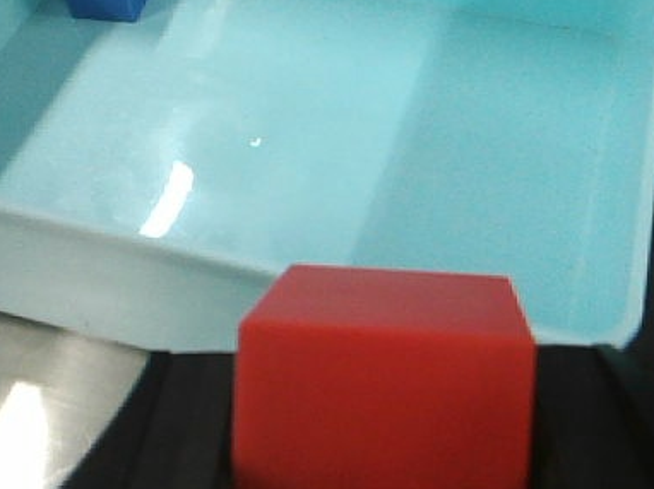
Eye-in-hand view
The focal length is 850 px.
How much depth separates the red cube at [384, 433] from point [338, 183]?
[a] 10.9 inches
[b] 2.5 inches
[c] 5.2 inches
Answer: a
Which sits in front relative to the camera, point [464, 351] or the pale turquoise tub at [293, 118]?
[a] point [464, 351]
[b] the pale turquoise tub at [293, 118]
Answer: a
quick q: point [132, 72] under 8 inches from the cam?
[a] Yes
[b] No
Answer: b
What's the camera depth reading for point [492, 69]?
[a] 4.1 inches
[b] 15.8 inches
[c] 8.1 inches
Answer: b
